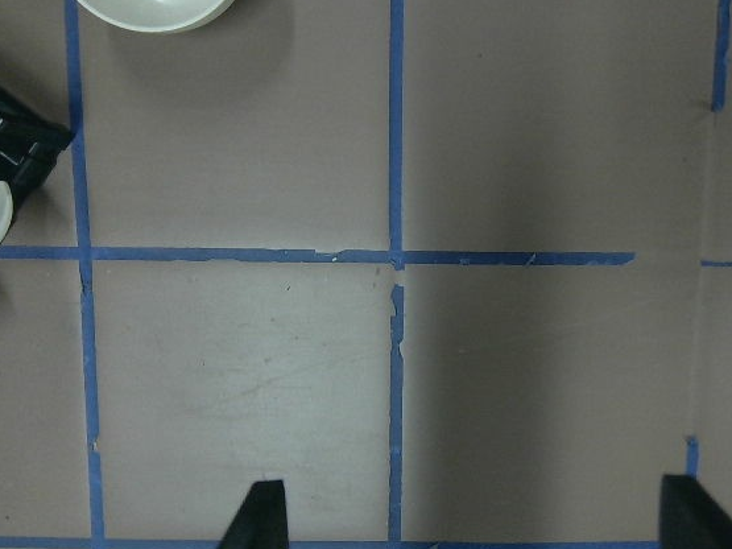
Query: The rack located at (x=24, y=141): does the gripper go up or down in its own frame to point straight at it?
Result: up
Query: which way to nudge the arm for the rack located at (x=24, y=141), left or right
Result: left
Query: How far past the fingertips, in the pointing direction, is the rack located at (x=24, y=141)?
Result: 303 millimetres
